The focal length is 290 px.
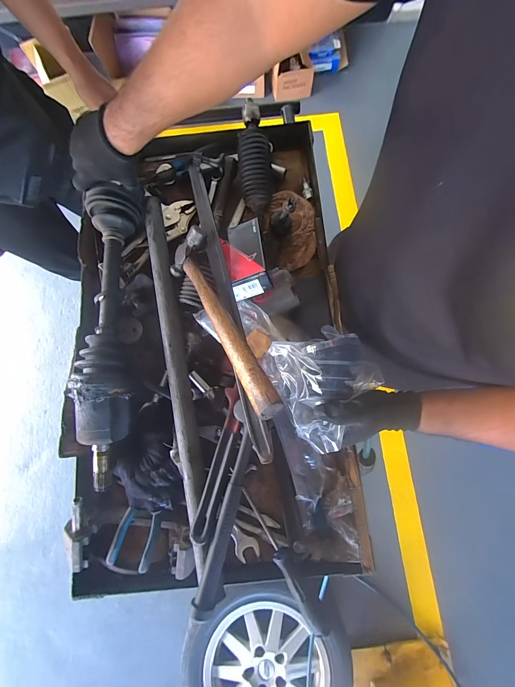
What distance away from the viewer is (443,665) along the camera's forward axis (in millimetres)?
1107

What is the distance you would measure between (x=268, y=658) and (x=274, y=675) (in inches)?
2.04

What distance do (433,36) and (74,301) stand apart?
1.645 meters

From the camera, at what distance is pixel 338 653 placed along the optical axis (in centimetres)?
106.2

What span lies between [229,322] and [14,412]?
5.132ft

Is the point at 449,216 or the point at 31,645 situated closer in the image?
the point at 449,216

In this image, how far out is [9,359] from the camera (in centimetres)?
144.7

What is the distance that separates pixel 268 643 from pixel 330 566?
3.027ft

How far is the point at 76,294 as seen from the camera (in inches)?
58.57

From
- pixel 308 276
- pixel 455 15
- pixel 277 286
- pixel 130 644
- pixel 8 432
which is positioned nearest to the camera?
pixel 455 15

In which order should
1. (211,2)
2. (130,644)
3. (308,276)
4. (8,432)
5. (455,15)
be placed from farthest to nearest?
(8,432), (130,644), (308,276), (211,2), (455,15)

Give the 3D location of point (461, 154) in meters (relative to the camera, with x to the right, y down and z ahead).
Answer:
(0.133, -0.122, 0.187)

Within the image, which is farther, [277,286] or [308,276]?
[308,276]

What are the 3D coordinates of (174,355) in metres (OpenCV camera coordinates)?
(-0.135, 0.020, 0.469)

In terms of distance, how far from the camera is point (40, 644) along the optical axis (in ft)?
4.265

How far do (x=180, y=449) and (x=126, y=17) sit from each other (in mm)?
1978

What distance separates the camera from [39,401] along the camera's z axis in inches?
54.62

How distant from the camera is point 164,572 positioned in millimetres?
458

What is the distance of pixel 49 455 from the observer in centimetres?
135.5

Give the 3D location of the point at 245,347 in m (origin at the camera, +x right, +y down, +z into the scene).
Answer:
(-0.014, 0.004, 0.352)

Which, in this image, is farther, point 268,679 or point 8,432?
point 8,432

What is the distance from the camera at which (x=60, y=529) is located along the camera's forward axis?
4.255 feet

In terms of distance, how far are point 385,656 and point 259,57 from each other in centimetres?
176.9
